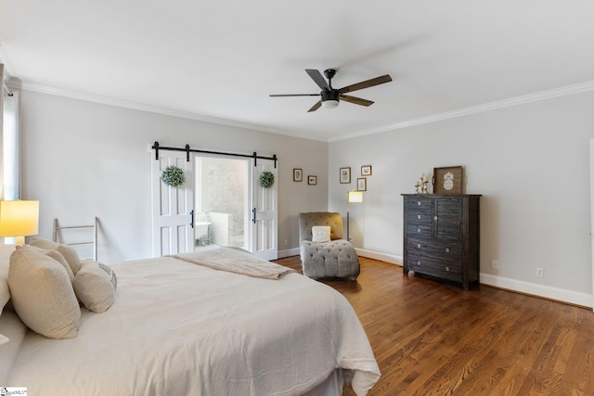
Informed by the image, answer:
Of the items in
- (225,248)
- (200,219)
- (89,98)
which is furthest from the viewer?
(200,219)

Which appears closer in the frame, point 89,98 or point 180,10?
point 180,10

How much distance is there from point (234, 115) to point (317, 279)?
2.98 meters

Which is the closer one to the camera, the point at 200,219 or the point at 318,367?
the point at 318,367

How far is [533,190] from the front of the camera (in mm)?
3684

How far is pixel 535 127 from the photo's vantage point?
3.67 m

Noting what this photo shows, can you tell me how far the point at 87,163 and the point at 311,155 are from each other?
158 inches

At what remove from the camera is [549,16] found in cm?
203

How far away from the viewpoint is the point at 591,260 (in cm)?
325

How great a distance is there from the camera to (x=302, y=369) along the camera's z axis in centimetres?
149

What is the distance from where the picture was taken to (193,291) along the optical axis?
5.82ft

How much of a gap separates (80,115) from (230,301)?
3.59 m

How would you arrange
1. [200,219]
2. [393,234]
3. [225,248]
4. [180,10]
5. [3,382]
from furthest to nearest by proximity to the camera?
[200,219] > [393,234] > [225,248] > [180,10] > [3,382]

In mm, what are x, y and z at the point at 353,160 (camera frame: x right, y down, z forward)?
(1198, -792, 5980)

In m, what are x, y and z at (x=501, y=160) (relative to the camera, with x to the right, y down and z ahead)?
(2.88, -0.52, 3.95)

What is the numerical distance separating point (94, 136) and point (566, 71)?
18.5 ft

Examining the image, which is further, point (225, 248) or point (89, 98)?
point (89, 98)

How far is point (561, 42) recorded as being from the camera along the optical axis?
2365 millimetres

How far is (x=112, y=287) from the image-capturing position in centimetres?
162

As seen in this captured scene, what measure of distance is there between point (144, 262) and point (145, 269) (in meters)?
0.22

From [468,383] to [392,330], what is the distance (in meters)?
0.80

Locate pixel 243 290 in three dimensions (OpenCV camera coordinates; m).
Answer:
(-0.34, 0.59, 1.79)

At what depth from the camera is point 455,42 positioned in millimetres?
2365
